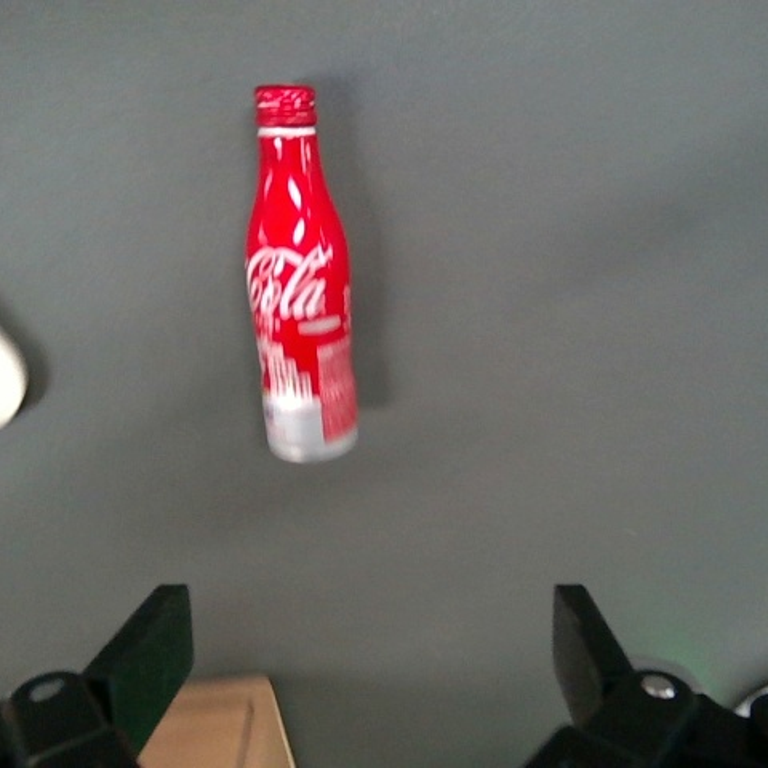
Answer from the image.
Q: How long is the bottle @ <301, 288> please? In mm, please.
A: 184 mm
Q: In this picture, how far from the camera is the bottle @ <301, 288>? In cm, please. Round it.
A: 29 cm
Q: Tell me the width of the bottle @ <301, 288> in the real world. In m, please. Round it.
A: 0.05 m
